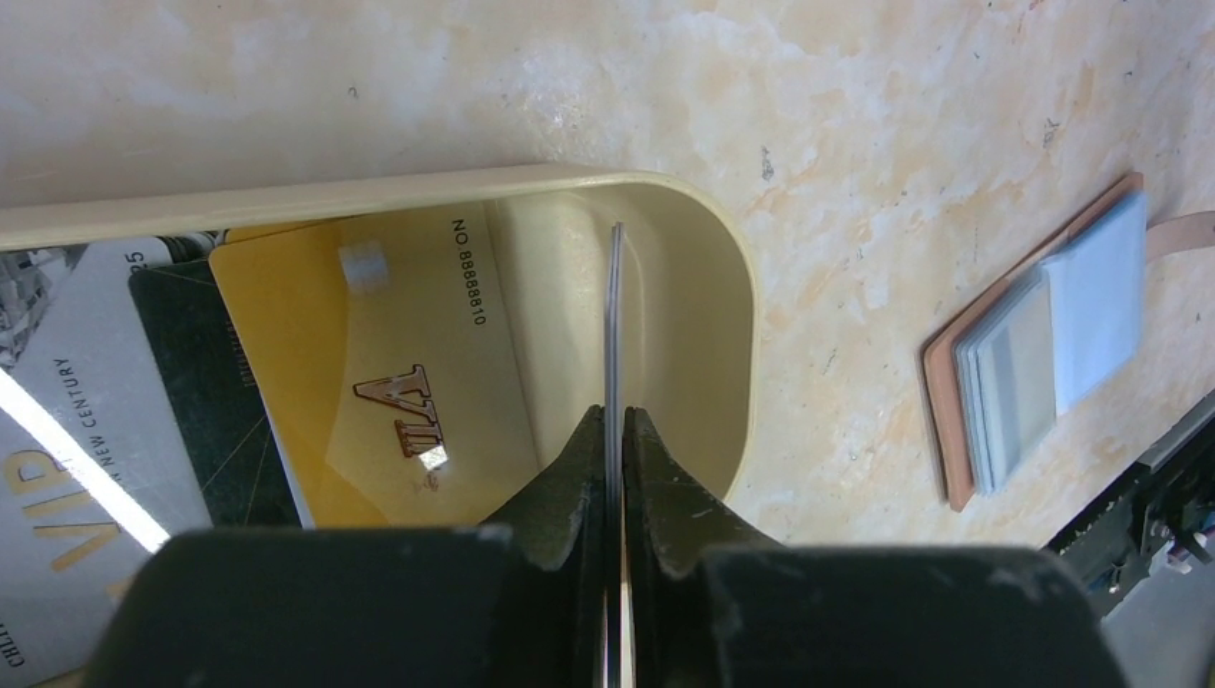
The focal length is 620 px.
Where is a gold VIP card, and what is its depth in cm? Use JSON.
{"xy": [360, 294], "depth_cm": 13.5}
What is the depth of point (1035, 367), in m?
0.285
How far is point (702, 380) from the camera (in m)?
0.161
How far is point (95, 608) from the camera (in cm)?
12.8
